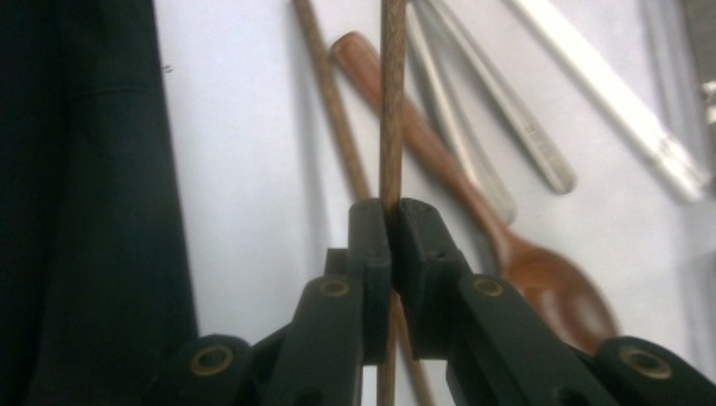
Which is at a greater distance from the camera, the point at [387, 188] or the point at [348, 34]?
the point at [348, 34]
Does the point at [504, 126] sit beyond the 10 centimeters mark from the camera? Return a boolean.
true
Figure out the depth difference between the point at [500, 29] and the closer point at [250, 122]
roughly 2.6 centimeters
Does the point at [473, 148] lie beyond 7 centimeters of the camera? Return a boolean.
true
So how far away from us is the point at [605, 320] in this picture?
roughly 15.4 centimeters
